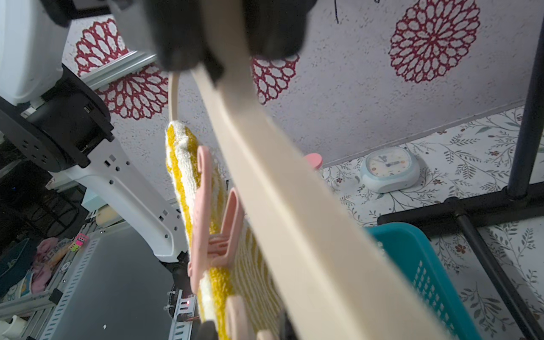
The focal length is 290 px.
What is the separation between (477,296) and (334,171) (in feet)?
1.127

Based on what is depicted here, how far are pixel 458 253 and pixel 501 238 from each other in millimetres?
65

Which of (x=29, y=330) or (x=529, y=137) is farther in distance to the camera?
(x=29, y=330)

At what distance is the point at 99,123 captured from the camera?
35.0 cm

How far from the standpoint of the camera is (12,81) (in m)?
0.243

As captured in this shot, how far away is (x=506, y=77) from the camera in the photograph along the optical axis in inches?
26.45

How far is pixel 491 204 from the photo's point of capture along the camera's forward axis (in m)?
0.456

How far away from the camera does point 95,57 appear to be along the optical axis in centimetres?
58.9

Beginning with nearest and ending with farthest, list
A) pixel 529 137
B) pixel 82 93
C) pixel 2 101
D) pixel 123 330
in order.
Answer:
pixel 2 101 < pixel 82 93 < pixel 529 137 < pixel 123 330

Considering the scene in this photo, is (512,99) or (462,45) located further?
(512,99)

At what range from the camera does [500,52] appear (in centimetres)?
64.0

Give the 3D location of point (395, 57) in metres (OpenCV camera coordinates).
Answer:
(0.258, -0.221, 0.630)

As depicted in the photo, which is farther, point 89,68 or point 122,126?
point 122,126

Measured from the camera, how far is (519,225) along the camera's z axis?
1.509 ft

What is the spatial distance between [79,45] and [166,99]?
19.8 centimetres

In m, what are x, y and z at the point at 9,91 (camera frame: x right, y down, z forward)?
(-0.246, -0.068, 0.248)

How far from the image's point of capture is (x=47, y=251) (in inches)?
50.36

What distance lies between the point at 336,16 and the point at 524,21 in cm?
37.0

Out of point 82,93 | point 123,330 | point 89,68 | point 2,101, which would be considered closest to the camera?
point 2,101

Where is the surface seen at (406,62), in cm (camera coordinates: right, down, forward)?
(28.5, -21.4, 63.8)

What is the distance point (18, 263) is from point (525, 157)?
5.502 ft

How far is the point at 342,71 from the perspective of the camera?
0.641 metres

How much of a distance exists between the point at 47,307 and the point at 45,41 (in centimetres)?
73.8
